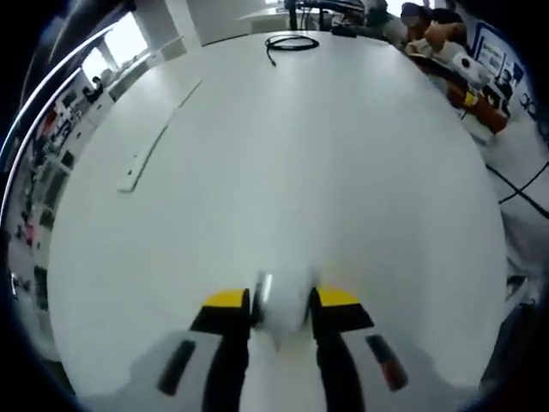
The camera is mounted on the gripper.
(1) Determine whether the surface at (x=257, y=134) is positioned farther from the camera than the surface at (x=314, y=216).
Solution: Yes.
(2) Report the point-to-point distance between the surface at (x=224, y=160) and the surface at (x=257, y=134).
Solution: About 5 cm.
(3) Find the distance between the surface at (x=255, y=344) and the camera.
Solution: About 12 cm.
(4) So how far is the surface at (x=410, y=137) from the surface at (x=367, y=69)?
Solution: About 21 cm.
